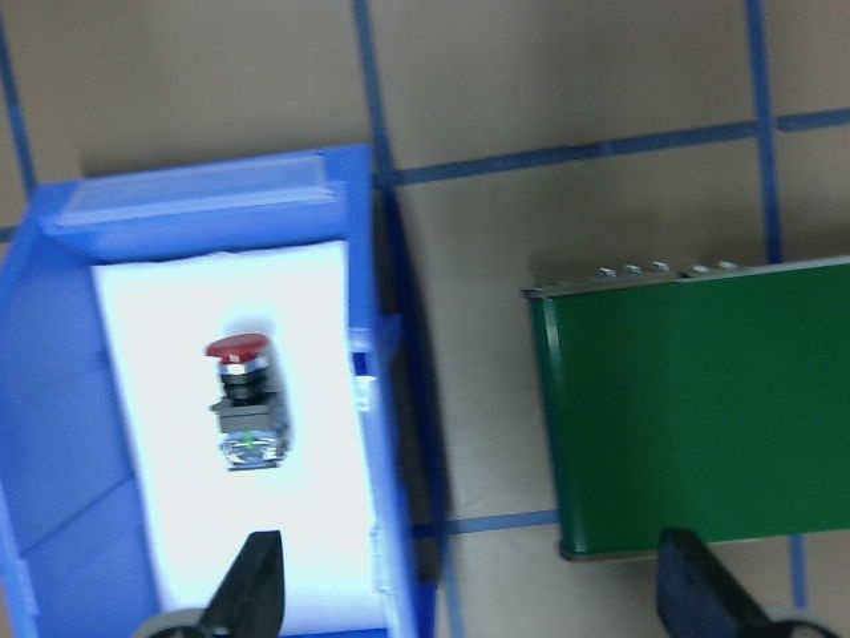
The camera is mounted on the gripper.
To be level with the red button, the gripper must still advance 0.201 m.
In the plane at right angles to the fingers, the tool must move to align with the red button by 0.123 m left and 0.019 m up.
